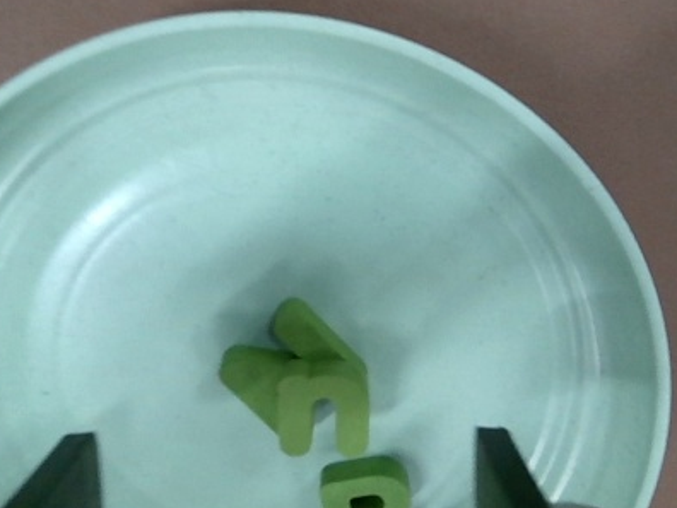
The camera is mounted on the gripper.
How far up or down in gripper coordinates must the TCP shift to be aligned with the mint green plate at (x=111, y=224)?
5.2 centimetres up
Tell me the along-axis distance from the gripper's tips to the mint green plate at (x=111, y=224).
1.4 centimetres
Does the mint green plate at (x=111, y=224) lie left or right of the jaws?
left
